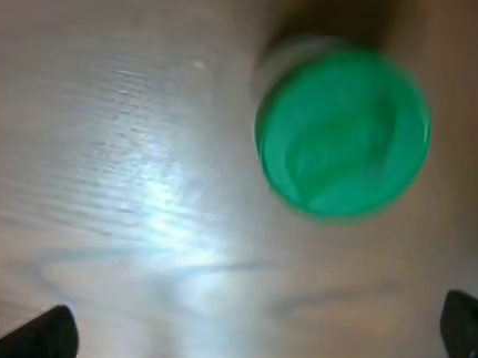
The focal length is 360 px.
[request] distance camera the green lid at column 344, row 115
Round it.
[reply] The camera is 13 cm from the green lid at column 344, row 115.
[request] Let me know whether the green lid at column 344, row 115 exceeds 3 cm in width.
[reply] yep
